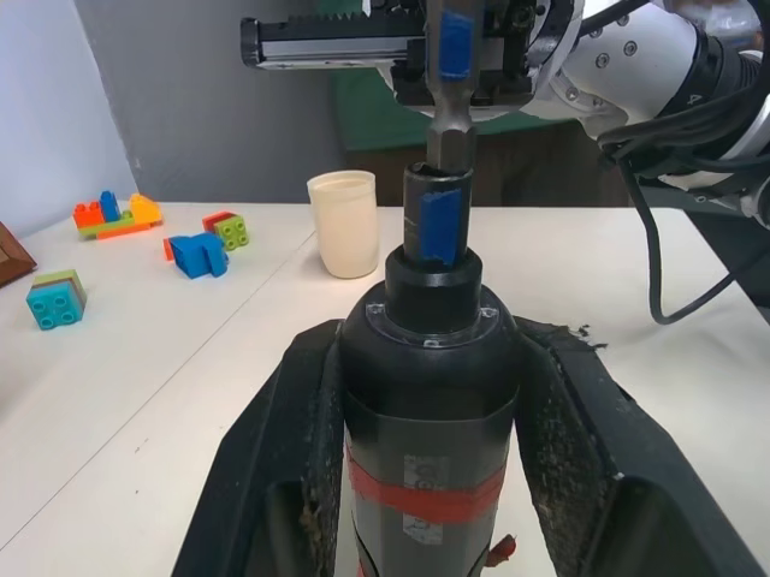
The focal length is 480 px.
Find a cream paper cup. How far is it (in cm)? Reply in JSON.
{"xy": [344, 225], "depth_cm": 47.7}
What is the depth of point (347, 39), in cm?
12.6
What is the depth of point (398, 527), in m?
0.090
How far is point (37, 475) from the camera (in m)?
0.316
